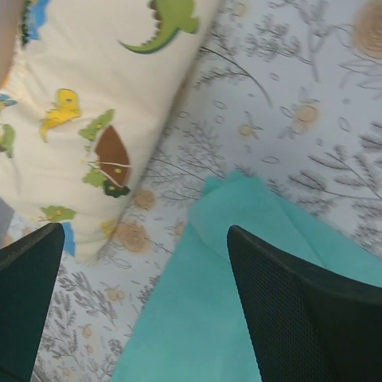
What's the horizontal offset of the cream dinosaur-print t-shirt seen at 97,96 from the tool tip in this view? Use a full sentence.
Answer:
In the left-right direction, the cream dinosaur-print t-shirt seen at 97,96 is displaced from the claw by 3.7 centimeters to the left.
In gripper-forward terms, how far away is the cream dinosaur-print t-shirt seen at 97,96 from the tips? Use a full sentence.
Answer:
The remaining forward travel before the fingers are even with the cream dinosaur-print t-shirt seen at 97,96 is 13.4 centimeters.
